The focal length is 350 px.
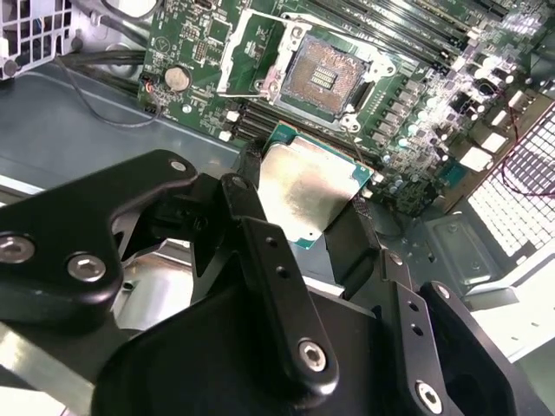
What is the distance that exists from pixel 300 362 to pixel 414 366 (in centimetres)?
3.0

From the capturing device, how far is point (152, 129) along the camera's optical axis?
0.971 ft

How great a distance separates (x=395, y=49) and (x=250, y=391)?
0.933 ft

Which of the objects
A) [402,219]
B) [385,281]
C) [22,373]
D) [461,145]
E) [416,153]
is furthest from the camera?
[402,219]

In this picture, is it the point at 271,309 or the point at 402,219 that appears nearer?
the point at 271,309

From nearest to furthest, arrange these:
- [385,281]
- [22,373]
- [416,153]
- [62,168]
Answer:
1. [22,373]
2. [385,281]
3. [62,168]
4. [416,153]

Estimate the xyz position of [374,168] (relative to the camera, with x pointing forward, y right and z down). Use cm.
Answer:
(33.0, 9.4, -3.5)

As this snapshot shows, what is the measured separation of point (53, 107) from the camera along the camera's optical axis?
262mm

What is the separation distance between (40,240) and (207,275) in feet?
0.159

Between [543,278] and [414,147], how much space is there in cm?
15.0

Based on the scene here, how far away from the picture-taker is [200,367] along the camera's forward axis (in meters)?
0.060

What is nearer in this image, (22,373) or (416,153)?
(22,373)

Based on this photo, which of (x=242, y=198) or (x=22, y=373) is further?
(x=242, y=198)

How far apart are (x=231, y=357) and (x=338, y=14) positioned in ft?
0.874

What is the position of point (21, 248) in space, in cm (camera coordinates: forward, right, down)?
(6.0, -4.5, 0.8)

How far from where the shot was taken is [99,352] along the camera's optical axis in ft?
0.199

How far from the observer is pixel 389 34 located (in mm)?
267

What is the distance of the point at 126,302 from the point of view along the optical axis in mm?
420

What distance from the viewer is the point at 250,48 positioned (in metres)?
0.278

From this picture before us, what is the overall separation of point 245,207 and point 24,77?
280 mm

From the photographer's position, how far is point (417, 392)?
0.223 feet

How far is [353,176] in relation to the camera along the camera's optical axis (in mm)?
150

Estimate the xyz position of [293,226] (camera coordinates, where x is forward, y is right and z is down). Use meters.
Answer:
(0.162, 0.008, 0.010)
